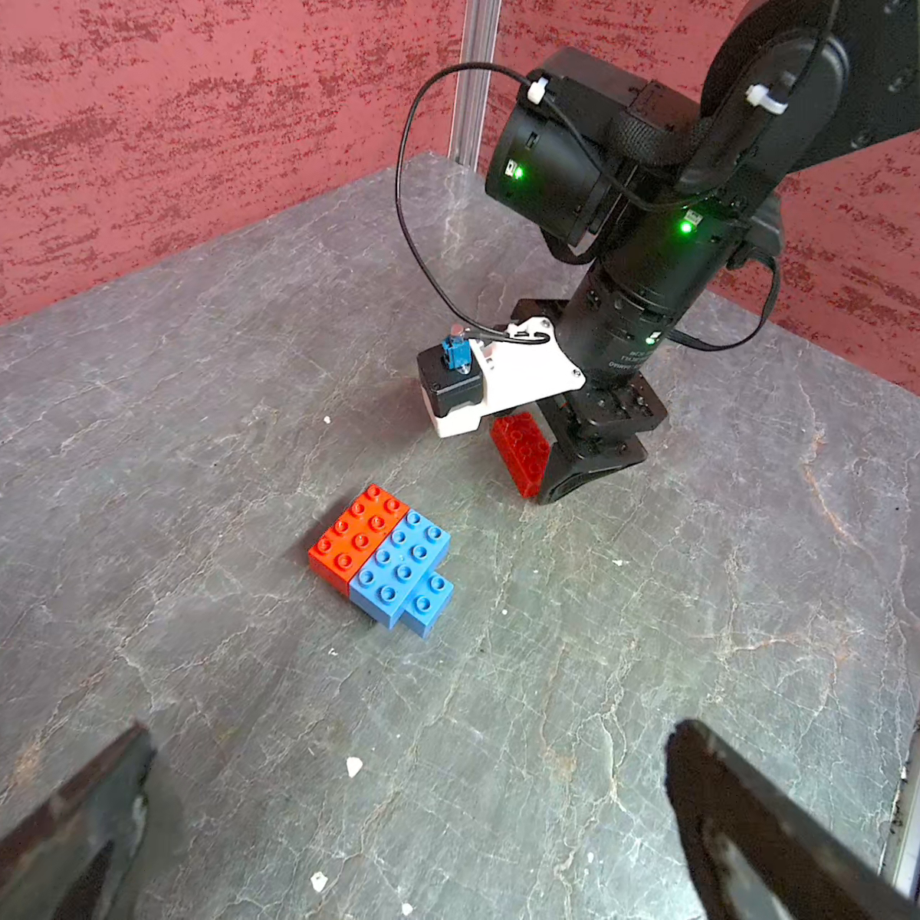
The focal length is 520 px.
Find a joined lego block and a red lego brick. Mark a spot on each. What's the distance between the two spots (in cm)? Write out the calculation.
Joined lego block: at (415, 547), depth ≈ 31.6 cm
Red lego brick: at (365, 525), depth ≈ 32.7 cm
Gap in the image plane ≈ 3.4 cm
Depth gap = 32.7 − 31.6 = 1.1 cm
Straight-line distance = √(gap in the image plane² + depth gap²) = √(3.4² + 1.1²) = 3.6 cm
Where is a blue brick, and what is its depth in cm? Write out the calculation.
Location: (431, 596)
Opposite edges: (410, 628), (442, 576)
Span in pixels = √((442 − 410)² + (628 − 576)²) = 61 px
Physical span ≈ 3.6 cm
Distance from the camera = focal length × physical span ÷ span in pixels = 520 × 3.6 ÷ 61 = 30.7 cm
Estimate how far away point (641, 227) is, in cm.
26.6
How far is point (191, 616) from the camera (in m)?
0.32
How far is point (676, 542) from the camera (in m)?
0.39
